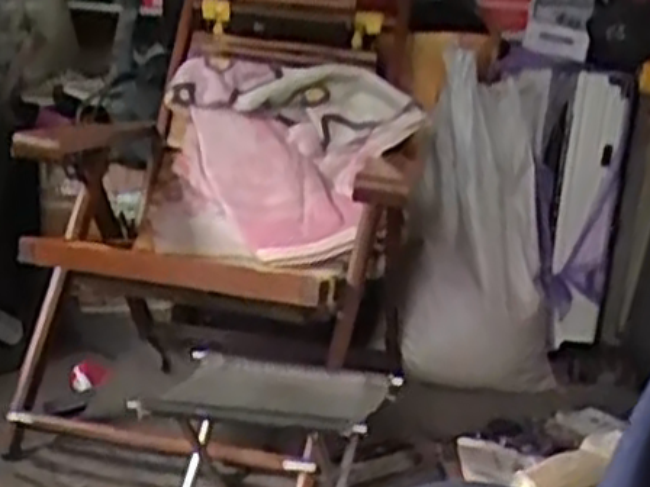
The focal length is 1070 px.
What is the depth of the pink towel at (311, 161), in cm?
159.7
